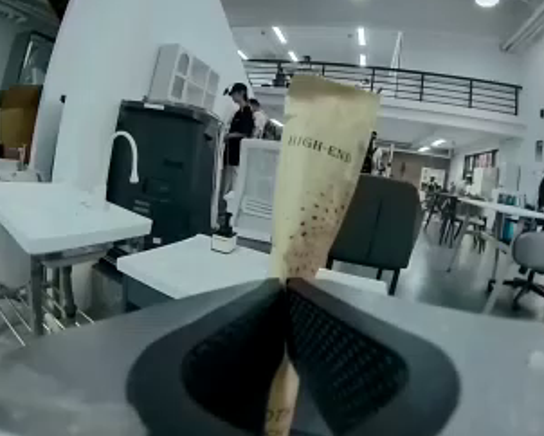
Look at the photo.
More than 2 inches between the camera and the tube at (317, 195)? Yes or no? yes
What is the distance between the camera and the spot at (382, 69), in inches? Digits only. 202.3
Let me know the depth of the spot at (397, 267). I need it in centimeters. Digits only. 118.0
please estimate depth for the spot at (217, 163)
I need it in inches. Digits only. 67.6
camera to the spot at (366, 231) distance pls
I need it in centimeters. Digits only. 116.9
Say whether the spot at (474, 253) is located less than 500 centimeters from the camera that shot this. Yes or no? yes
